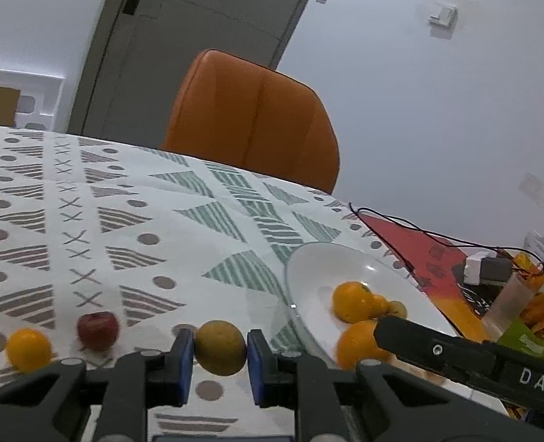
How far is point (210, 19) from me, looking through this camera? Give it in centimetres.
That's 145.9 cm.
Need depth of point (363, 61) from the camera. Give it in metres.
I'd estimate 1.282 m.
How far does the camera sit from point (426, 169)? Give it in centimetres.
Around 103.1 cm.
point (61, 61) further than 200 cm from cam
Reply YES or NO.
NO
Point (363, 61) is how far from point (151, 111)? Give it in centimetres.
They're about 96.3 cm apart.
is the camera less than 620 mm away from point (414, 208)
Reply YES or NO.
NO
